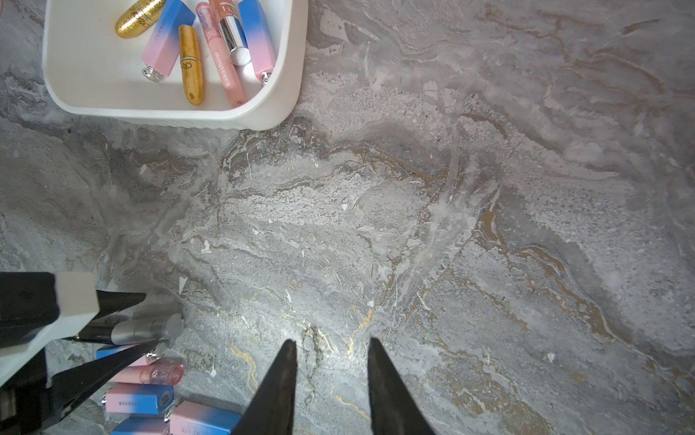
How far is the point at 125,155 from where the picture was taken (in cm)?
28.9

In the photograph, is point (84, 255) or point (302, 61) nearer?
point (302, 61)

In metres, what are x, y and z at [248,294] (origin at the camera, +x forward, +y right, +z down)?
(0.252, -0.088, 0.077)

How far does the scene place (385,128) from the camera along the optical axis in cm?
22.3

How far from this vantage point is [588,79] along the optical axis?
190mm

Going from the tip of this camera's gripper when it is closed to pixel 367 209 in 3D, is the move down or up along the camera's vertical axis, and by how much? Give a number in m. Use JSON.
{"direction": "up", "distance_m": 0.055}

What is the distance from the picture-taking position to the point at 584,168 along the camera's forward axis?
0.623 feet

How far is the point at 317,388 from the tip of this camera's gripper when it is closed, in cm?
17.6

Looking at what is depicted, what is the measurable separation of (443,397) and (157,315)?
306mm

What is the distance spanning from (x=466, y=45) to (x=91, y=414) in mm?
556

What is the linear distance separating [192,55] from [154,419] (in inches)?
14.35

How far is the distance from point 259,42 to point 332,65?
70 millimetres

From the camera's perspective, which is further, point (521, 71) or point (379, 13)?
point (379, 13)

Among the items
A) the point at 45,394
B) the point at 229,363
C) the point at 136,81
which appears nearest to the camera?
the point at 45,394

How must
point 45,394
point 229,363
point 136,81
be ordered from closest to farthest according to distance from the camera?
point 45,394, point 229,363, point 136,81

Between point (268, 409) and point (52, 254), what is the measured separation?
1.404 ft

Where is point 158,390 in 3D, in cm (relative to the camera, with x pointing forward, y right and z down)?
(25.9, -18.7, 17.5)

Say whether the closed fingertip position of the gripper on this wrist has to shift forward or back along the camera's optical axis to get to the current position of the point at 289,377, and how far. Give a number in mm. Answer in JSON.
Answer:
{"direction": "back", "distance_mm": 19}

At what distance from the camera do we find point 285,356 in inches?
3.29

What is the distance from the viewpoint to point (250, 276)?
25.2cm

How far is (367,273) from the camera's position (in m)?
0.226

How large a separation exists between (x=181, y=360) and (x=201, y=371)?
0.027 m

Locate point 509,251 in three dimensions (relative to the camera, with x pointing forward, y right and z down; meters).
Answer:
(0.200, 0.146, 0.029)

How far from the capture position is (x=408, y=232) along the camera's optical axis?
0.715 ft

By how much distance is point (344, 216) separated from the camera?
231 millimetres

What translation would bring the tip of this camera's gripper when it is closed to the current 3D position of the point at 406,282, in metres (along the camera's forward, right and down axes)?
(0.123, 0.065, 0.006)

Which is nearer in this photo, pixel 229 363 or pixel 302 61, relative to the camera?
pixel 302 61
